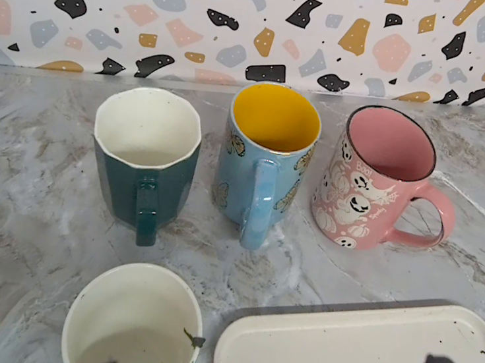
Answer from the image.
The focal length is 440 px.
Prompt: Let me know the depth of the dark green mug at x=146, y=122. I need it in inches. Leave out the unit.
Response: 15.4

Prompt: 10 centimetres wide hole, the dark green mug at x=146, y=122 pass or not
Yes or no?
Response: Yes.

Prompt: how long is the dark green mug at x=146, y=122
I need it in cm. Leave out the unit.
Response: 12.0

